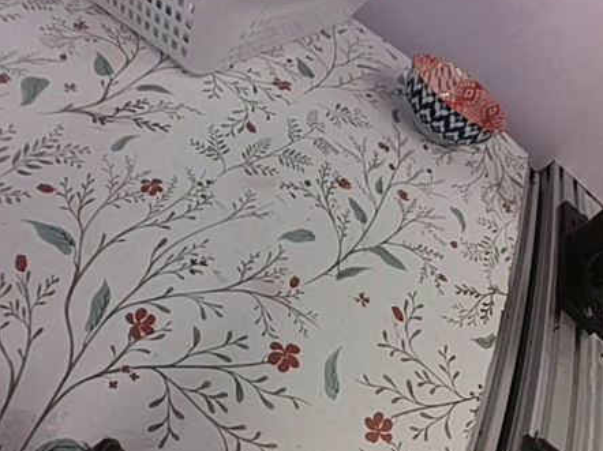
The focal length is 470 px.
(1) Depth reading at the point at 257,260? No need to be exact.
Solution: Looks like 262mm.
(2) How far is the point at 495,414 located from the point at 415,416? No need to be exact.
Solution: Around 67mm.
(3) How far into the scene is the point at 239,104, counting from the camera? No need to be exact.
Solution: It's about 349mm away.
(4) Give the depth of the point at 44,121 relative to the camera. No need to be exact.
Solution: I'd estimate 255mm.
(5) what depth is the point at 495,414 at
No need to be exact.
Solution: I'd estimate 262mm.
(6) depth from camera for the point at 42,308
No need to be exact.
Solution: It's about 189mm away.
